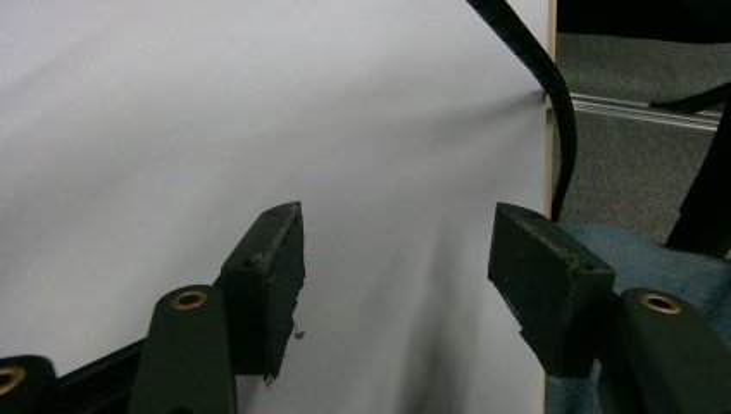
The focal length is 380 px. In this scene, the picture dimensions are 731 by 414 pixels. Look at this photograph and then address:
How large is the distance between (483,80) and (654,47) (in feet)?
5.335

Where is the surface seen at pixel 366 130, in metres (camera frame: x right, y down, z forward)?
(0.000, -0.041, 0.200)

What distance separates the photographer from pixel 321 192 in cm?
17.5

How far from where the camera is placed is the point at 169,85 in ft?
0.775

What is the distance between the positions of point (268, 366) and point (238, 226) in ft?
0.333

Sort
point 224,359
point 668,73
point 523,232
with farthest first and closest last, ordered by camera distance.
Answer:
point 668,73
point 523,232
point 224,359

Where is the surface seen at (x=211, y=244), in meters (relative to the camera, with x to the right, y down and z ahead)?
(-0.066, 0.016, 0.160)

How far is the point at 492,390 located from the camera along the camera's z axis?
0.394 ft

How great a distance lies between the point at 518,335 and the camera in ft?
0.428

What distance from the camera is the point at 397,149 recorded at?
0.625 feet

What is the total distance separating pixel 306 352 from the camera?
130 mm

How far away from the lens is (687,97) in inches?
47.30

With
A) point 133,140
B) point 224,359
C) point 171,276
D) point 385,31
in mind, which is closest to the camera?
point 224,359

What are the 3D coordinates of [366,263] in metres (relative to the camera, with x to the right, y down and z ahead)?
(0.000, 0.022, 0.151)

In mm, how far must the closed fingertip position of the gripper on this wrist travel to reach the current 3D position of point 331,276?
46

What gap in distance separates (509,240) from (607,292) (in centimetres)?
2.6

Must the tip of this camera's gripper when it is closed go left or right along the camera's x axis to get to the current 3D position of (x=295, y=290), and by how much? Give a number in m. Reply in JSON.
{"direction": "left", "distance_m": 0.026}

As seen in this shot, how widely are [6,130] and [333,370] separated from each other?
0.784 ft

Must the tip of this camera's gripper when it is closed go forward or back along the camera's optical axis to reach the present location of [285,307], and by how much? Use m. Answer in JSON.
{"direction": "back", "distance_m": 0.032}

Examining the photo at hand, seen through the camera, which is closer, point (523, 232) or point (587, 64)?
point (523, 232)

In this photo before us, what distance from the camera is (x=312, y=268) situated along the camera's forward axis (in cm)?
15.0

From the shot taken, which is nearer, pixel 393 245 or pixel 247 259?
pixel 247 259

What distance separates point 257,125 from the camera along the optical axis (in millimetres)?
207

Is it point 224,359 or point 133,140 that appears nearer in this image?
point 224,359

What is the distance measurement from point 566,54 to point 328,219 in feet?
5.108

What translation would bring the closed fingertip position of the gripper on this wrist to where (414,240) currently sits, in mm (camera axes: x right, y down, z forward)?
(11, 6, 43)

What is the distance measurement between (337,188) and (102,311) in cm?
10.6
